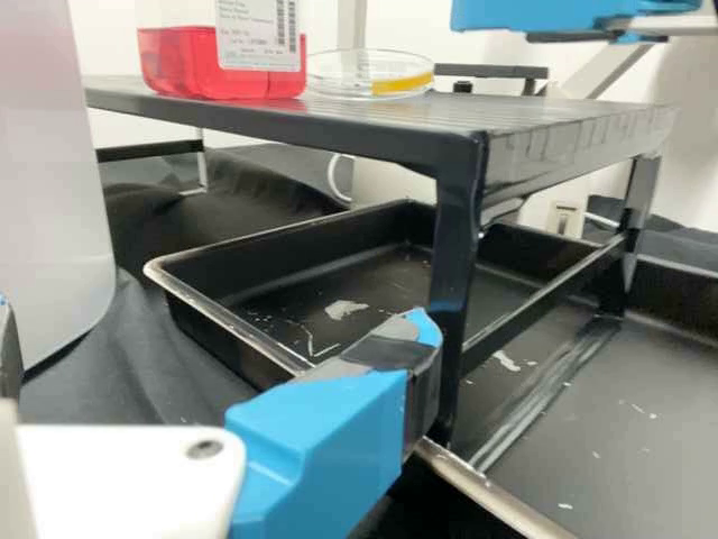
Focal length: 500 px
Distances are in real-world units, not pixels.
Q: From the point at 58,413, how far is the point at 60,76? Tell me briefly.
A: Roughly 178 mm in a straight line.
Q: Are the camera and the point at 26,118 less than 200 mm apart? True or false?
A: False.
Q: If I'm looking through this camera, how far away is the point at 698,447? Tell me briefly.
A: 254 mm, roughly.
